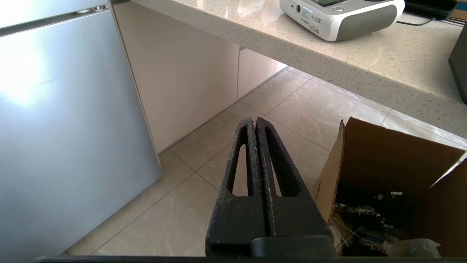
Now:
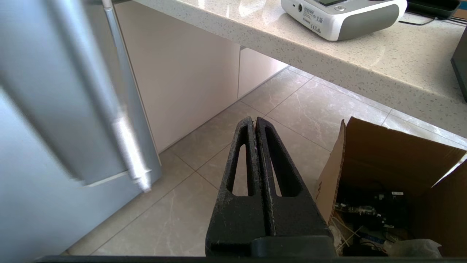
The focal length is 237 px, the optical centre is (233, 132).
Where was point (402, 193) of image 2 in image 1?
[401, 193]
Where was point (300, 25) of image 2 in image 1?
[299, 25]
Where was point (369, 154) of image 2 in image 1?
[368, 154]
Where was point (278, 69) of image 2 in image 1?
[277, 70]
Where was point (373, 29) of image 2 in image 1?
[371, 29]
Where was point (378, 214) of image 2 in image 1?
[378, 214]
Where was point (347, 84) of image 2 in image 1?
[345, 84]
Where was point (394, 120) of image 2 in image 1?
[393, 120]
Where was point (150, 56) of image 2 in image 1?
[149, 56]
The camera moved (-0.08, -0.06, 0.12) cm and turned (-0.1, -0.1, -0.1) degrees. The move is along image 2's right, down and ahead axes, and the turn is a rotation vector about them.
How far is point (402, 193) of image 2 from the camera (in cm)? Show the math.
Match in image 1: (401, 193)
Lens distortion: small
Corrected for the turn = (401, 193) rotated by (0.1, 0.1, 0.1) degrees = (401, 193)
Parallax in x = 401 − 402 = -1 px, too small to triangulate
Estimated depth ≈ 101.3 cm
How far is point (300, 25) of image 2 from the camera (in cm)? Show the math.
Match in image 1: (299, 25)
Lens distortion: small
Corrected for the turn = (299, 25) rotated by (0.1, 0.1, 0.1) degrees = (300, 25)
Parallax in x = 300 − 300 = 0 px, too small to triangulate
Estimated depth ≈ 41.4 cm
